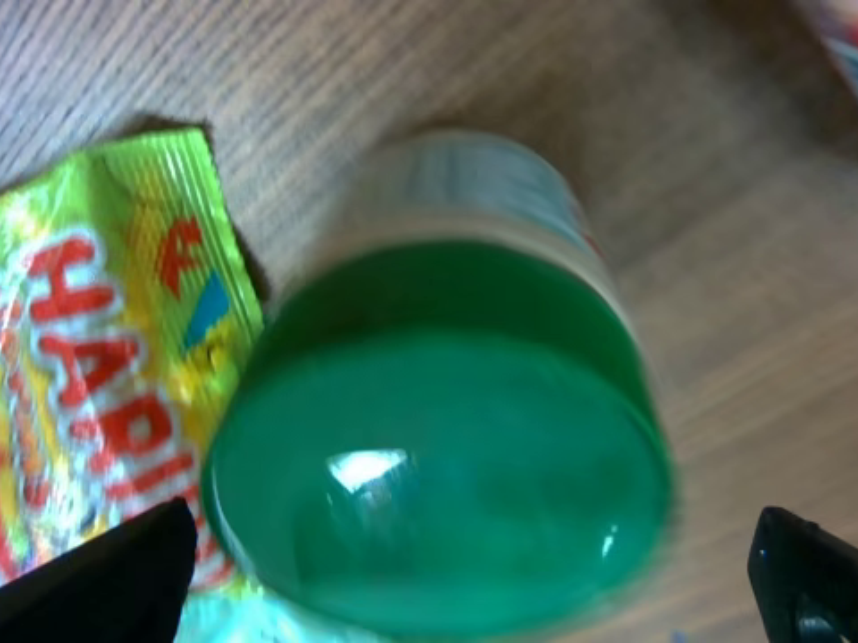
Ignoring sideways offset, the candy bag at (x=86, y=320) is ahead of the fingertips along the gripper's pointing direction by 0.048 m.
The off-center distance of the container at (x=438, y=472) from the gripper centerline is 0.004 m to the left.
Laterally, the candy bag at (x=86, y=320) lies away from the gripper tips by 0.089 m to the left.
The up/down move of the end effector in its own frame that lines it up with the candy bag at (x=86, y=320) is 0.016 m up.
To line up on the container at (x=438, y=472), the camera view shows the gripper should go up.
